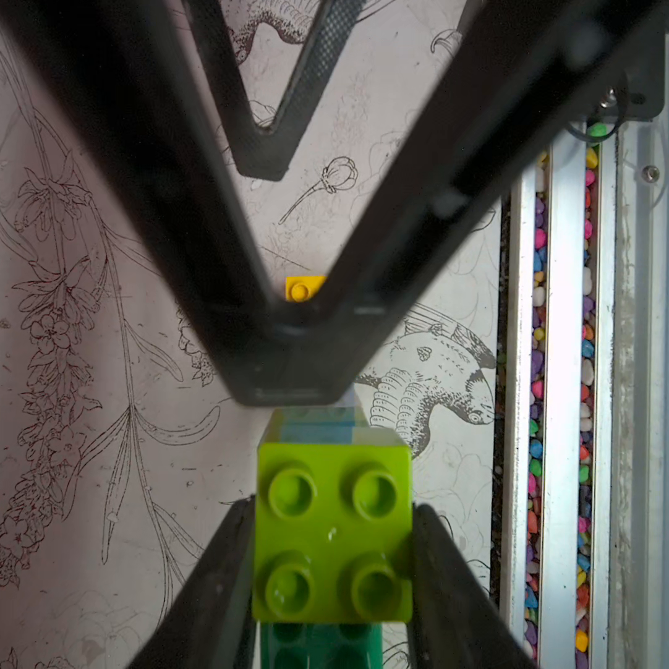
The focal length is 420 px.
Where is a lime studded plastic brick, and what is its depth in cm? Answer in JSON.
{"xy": [335, 466], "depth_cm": 8.2}
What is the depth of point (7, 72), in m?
0.245
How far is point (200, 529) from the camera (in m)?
0.237
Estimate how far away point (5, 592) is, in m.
0.232
